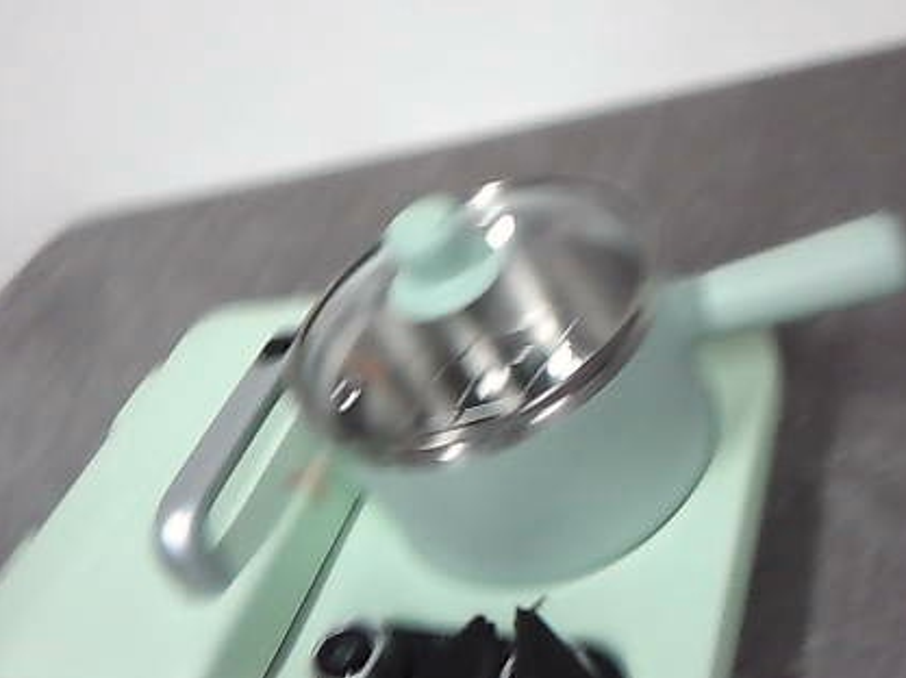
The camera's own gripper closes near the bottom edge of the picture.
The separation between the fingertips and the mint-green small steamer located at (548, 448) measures 9in.
